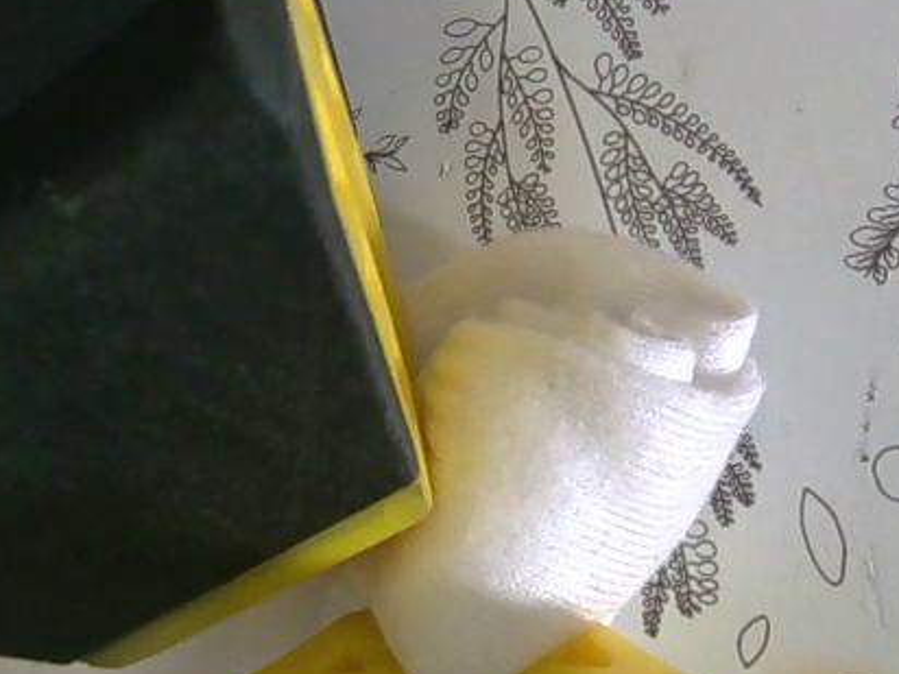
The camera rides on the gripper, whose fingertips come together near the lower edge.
(1) What's the left/right, up/down, in/out move that gets the jaws onto the fabric located at (590, 387)?
Solution: 12 mm to the right, 35 mm up, 1 mm forward
